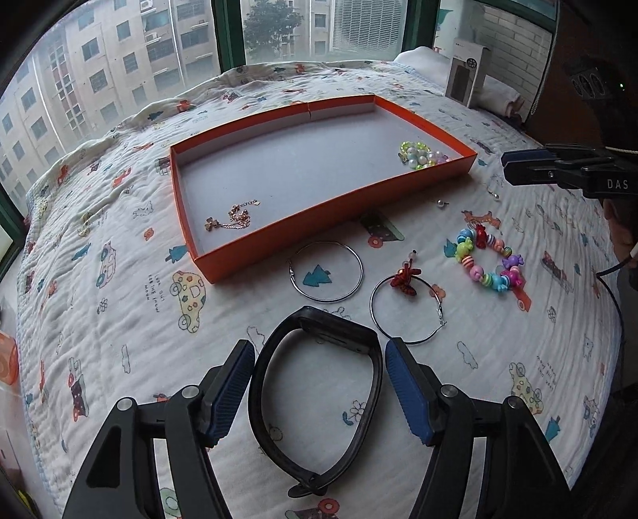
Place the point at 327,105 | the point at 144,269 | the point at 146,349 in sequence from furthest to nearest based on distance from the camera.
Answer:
the point at 327,105
the point at 144,269
the point at 146,349

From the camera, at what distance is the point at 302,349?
0.453 feet

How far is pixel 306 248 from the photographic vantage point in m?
0.175

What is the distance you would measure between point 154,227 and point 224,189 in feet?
0.253

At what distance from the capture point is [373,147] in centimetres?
25.0

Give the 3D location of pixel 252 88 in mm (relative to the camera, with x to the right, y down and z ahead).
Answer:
(-131, -366, 358)

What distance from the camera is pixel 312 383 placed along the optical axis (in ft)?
0.418

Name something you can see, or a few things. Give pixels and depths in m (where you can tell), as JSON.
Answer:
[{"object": "black wristband", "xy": [315, 395], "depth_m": 0.124}, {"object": "quilt", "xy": [120, 319], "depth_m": 0.143}, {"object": "multicoloured bead bracelet", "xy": [487, 259]}, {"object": "pastel bead bracelet", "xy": [421, 153]}, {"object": "gold chain", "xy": [234, 216]}, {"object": "orange tray", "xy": [319, 223], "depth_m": 0.171}]

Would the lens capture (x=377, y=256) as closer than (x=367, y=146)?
Yes

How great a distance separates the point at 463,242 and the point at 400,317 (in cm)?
7.9

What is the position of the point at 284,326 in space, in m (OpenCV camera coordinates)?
(-0.019, 0.026, 0.128)

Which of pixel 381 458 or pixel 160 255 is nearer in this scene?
pixel 381 458

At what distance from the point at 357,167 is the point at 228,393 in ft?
0.737

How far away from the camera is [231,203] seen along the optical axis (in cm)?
19.9

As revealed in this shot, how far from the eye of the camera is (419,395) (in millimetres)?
73

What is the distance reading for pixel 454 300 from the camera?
15.3cm

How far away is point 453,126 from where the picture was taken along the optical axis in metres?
0.316

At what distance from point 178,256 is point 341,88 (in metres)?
0.444
